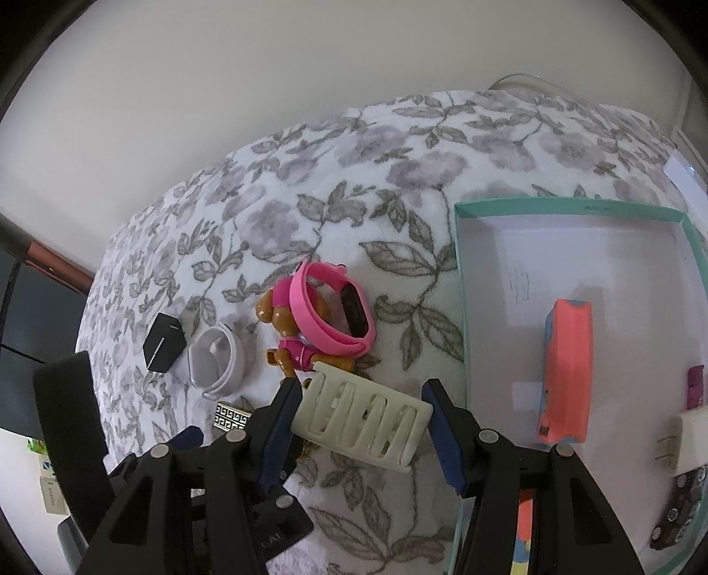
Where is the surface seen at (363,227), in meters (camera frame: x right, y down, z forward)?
(0.004, -0.066, 0.205)

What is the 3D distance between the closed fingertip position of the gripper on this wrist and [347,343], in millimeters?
31

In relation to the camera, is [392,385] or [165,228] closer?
[392,385]

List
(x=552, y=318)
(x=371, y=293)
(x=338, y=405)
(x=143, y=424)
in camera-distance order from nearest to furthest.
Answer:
(x=338, y=405), (x=552, y=318), (x=371, y=293), (x=143, y=424)

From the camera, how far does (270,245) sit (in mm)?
236

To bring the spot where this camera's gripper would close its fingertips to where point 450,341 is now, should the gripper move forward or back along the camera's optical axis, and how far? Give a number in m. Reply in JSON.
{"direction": "forward", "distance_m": 0.030}

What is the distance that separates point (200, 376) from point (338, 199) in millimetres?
188

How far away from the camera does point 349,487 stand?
0.147 metres

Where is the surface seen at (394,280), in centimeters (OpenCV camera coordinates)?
(2.4, -2.1, 18.4)

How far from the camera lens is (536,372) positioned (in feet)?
0.432

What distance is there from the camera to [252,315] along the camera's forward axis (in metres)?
0.217

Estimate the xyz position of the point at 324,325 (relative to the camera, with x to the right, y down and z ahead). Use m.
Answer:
(-0.019, 0.007, 0.147)

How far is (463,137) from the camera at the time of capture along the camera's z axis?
20.7cm

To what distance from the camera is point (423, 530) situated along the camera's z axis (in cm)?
12.2

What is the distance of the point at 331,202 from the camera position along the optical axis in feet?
0.747

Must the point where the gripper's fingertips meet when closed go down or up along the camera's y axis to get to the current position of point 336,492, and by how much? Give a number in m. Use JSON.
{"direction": "down", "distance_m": 0.080}

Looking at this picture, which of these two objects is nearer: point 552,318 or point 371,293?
point 552,318

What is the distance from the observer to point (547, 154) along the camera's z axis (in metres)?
0.173

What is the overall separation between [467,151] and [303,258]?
0.175 m

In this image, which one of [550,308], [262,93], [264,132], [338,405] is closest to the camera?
[338,405]

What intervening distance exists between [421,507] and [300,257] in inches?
8.04

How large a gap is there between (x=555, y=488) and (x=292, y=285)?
0.158 meters

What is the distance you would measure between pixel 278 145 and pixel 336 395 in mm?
340

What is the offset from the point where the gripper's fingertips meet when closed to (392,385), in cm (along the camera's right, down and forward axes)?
(1.9, 0.8, 3.2)

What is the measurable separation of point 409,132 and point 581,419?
27.9 centimetres

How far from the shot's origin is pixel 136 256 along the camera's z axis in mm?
372
